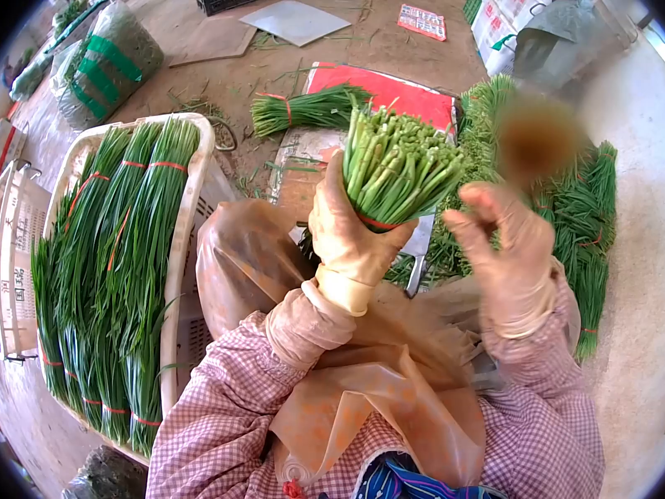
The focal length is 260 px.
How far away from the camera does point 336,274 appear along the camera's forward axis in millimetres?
259

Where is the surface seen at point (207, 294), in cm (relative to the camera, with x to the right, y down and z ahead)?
(-16.6, 5.9, 30.5)

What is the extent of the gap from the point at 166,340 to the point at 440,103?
42.85 inches

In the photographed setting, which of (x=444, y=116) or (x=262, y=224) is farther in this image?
(x=444, y=116)

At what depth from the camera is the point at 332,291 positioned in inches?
10.16

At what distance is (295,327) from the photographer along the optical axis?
240mm

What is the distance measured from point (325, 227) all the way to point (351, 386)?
0.630 ft

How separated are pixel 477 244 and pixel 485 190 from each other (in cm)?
4.3

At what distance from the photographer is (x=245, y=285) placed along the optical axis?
0.28m

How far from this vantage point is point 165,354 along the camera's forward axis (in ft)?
1.00

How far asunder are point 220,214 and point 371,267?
0.623 ft

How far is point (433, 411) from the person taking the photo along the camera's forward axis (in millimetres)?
182

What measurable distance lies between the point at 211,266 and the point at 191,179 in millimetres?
166

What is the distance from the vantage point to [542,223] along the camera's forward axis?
0.14m

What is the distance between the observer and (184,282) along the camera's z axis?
0.39 meters

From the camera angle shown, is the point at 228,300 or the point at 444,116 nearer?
the point at 228,300

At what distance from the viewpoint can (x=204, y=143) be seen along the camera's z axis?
358 mm

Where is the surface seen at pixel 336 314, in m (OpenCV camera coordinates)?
(0.004, 0.065, 0.249)

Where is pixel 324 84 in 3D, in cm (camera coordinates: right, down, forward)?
(-3.4, -59.7, 78.4)

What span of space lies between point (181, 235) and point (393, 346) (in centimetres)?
33.9
